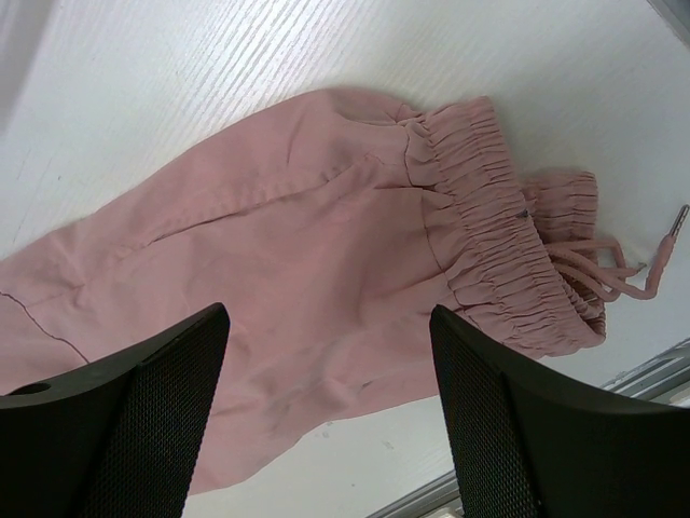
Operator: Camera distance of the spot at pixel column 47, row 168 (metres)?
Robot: roughly 0.277 metres
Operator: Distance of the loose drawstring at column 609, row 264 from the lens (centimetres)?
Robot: roughly 24.8 centimetres
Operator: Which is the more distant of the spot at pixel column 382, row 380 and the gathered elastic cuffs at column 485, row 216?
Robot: the spot at pixel column 382, row 380
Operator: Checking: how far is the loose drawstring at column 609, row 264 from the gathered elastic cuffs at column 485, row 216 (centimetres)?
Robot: roughly 9.1 centimetres
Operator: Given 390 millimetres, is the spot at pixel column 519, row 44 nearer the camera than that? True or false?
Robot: true
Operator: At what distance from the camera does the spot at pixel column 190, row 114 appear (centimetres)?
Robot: roughly 24.6 centimetres
